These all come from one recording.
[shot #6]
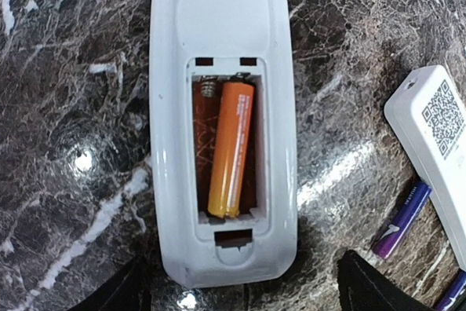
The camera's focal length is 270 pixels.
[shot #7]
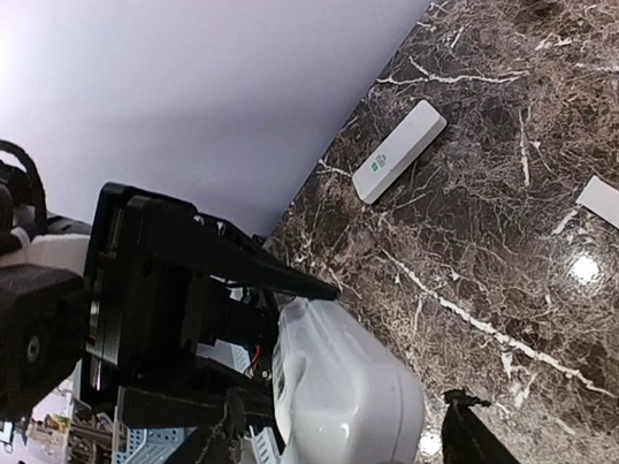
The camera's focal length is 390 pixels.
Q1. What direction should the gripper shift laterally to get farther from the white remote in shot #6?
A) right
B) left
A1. B) left

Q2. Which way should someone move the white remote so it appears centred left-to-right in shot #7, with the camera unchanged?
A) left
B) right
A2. A) left

